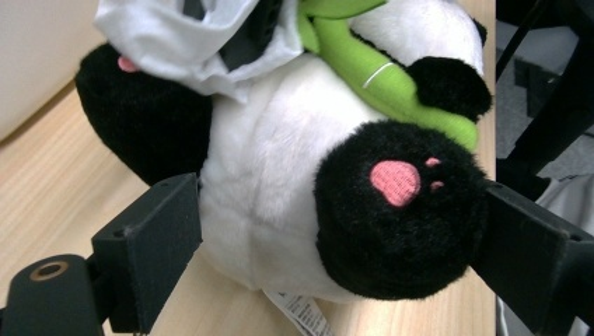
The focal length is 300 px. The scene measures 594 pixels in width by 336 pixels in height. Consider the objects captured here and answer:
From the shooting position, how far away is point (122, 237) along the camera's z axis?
0.188ft

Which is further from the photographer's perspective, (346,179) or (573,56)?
(573,56)

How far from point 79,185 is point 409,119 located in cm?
20.7

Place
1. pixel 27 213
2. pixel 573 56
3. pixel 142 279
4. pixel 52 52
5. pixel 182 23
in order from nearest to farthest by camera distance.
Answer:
pixel 142 279, pixel 182 23, pixel 27 213, pixel 52 52, pixel 573 56

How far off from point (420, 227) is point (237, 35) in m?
0.08

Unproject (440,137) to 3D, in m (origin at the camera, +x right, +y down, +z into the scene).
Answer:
(0.035, -0.007, 0.073)

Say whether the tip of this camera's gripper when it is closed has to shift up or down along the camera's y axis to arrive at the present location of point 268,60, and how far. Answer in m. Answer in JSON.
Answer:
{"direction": "up", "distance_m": 0.045}

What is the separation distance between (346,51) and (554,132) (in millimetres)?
474

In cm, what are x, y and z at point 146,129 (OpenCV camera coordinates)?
(-5.2, -1.3, 10.6)

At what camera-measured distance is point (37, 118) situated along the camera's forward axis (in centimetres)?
22.1

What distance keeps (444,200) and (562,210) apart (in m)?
0.31

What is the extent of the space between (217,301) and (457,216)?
14.5 cm

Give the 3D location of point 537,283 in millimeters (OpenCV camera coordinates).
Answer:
(51, 25, 64)

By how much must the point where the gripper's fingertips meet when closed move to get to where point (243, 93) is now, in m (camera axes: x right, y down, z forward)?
(-0.030, -0.035, 0.002)

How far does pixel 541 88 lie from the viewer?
125.8 cm

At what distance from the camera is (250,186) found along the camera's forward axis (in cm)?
10.7

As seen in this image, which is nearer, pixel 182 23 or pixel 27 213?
pixel 182 23

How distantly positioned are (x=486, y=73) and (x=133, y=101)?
1.032ft

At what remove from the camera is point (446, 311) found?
0.584ft

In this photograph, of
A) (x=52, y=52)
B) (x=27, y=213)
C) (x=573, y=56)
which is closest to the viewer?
(x=27, y=213)

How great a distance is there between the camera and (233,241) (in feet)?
0.35

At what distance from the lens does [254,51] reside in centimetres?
10.9

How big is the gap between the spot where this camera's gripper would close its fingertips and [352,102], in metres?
0.03

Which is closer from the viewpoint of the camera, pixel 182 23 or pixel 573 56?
pixel 182 23

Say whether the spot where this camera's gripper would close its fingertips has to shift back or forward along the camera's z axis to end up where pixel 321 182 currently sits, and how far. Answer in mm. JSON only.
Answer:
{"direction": "back", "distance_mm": 33}

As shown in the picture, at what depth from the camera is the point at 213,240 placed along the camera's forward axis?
4.39 inches

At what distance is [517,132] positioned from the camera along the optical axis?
3.773 feet
